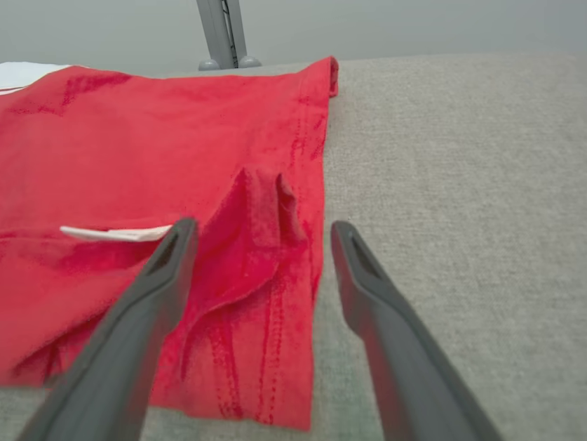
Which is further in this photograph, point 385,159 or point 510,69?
point 510,69

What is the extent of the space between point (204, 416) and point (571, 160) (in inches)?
8.45

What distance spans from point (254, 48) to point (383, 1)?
202 millimetres

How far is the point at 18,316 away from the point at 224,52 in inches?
20.76

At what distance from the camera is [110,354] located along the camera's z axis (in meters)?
0.062

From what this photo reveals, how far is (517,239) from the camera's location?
0.154m

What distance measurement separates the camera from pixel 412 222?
0.528 ft

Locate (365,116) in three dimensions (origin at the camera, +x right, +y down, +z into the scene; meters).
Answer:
(0.046, -0.066, 0.220)

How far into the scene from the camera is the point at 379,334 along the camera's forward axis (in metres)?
0.074

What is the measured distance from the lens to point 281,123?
0.641 ft

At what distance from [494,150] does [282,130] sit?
0.383 feet

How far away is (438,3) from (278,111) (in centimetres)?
42.4

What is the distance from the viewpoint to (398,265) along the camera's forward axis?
14.7 cm

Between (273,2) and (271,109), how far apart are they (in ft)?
1.237

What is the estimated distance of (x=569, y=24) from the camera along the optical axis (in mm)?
489

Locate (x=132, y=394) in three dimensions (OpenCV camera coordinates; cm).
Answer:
(-3.0, 3.2, 6.1)

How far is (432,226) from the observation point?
0.159m

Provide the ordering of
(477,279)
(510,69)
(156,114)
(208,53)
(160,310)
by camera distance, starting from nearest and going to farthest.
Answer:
1. (160,310)
2. (477,279)
3. (156,114)
4. (510,69)
5. (208,53)

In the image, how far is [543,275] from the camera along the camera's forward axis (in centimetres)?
14.3

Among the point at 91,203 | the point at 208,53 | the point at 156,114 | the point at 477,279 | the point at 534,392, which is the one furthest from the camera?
the point at 208,53

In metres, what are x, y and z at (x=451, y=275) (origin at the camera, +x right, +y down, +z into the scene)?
(0.064, 0.022, 0.143)

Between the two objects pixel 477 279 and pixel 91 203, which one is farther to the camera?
pixel 91 203

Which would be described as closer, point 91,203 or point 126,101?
point 91,203
